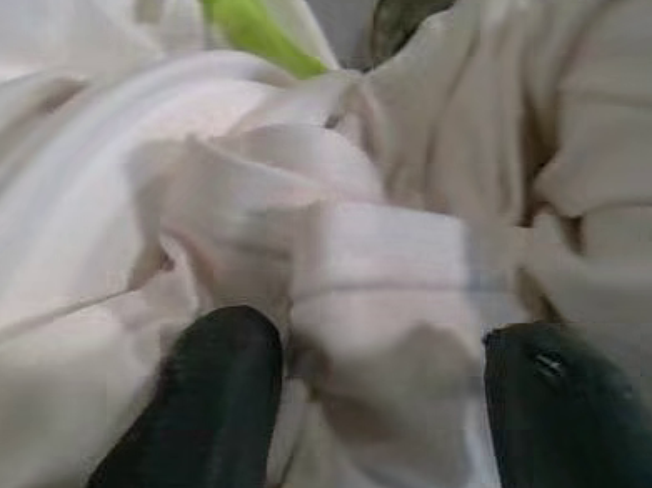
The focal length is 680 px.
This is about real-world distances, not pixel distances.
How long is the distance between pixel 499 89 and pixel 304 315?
8.8cm

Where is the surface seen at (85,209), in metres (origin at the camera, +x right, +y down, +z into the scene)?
(-0.042, -0.006, 0.119)

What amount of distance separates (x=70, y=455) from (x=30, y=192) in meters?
0.046

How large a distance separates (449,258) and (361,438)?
3.6cm

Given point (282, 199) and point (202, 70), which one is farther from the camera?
point (202, 70)

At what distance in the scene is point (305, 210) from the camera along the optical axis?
11.7cm

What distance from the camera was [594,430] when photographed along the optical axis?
0.232 feet

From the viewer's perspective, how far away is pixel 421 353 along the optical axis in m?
0.108

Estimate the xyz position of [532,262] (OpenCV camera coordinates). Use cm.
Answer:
(4.0, 0.4, 13.1)

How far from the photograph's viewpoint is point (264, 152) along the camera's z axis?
0.133 metres

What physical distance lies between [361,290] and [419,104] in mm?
85

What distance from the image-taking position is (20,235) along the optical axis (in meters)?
0.109

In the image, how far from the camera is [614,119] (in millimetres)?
132

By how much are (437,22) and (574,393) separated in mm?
146

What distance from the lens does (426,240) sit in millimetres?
121

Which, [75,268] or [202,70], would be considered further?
[202,70]

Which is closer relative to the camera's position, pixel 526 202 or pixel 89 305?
pixel 89 305

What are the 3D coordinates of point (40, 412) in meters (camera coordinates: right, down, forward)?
(-0.040, 0.024, 0.095)

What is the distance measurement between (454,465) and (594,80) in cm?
8.3

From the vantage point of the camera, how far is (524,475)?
80 mm

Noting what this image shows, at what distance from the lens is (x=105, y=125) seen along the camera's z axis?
13.1 cm
